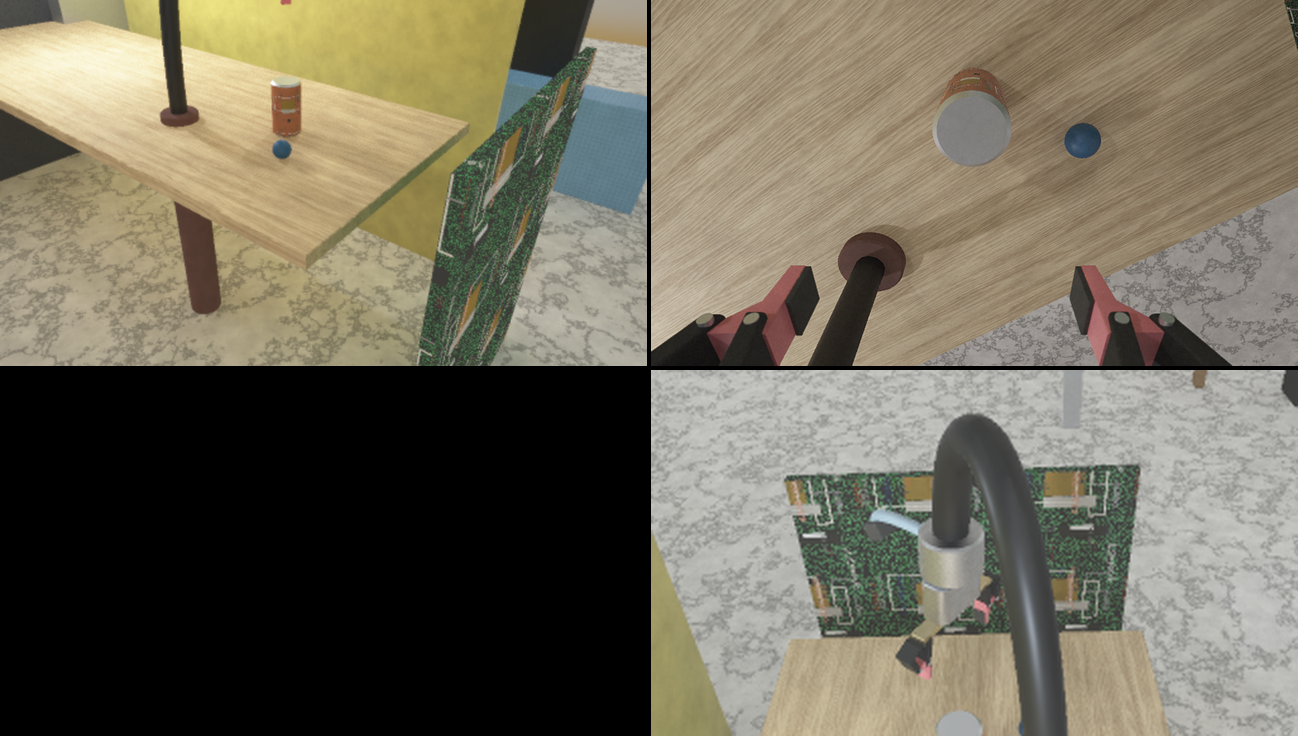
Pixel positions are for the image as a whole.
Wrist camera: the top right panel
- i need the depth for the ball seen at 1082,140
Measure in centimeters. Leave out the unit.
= 38.5
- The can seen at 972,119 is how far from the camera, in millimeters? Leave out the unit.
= 290
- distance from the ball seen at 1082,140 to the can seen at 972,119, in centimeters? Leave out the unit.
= 15.1
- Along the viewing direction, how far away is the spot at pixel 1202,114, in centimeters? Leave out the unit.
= 40.9
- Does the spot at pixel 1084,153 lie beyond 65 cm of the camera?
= No.
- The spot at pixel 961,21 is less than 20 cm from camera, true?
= No.
